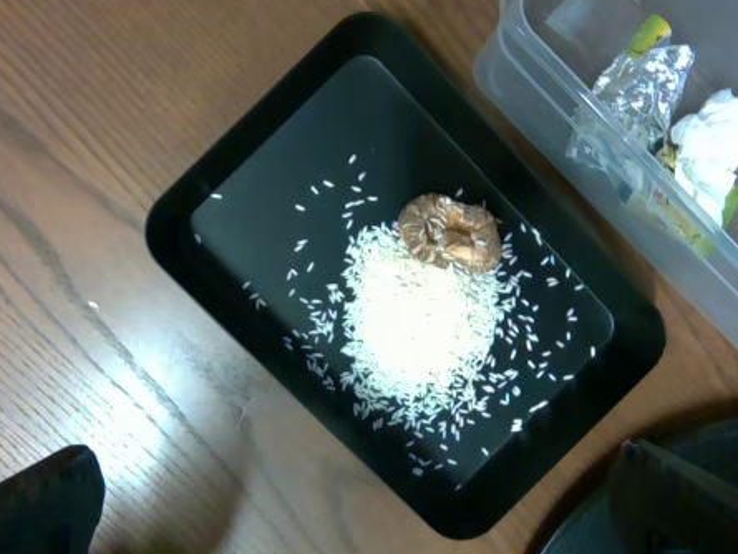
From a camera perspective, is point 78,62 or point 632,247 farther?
point 632,247

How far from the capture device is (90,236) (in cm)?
32.5

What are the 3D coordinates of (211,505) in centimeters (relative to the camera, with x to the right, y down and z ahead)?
(-10.2, 14.8, 34.4)

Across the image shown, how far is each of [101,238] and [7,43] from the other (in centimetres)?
12.6

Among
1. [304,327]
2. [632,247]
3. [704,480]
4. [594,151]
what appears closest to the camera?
[704,480]

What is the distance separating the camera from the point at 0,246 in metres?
0.320

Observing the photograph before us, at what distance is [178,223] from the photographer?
320 mm

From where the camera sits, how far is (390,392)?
0.347 m

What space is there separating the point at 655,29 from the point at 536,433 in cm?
25.4

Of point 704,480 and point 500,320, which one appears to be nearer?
point 704,480

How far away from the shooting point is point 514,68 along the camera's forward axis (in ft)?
0.941

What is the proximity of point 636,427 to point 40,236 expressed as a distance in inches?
15.97

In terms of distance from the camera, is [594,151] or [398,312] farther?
[398,312]

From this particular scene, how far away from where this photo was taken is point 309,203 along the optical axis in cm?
33.3

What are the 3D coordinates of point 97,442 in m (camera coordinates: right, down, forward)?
(-0.172, 0.104, 0.334)

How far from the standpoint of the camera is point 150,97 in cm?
32.3

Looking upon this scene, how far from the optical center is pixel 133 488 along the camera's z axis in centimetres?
33.8

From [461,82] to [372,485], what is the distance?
0.873 ft

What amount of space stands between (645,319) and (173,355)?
29.4 cm

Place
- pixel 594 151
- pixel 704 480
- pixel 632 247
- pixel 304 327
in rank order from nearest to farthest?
1. pixel 704 480
2. pixel 594 151
3. pixel 304 327
4. pixel 632 247

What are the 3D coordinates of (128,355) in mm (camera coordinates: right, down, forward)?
(-151, 49, 332)

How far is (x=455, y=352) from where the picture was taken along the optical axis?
347 millimetres
